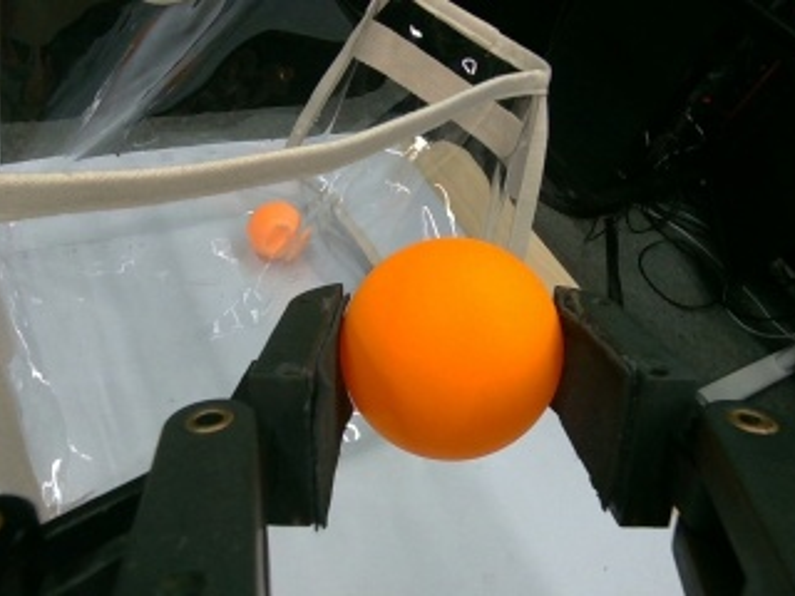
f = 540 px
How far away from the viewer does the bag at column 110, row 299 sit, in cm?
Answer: 33.7cm.
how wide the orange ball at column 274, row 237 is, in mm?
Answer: 35mm.
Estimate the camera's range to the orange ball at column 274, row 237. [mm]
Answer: 379mm.
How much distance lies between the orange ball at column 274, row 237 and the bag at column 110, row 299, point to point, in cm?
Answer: 11.1cm.
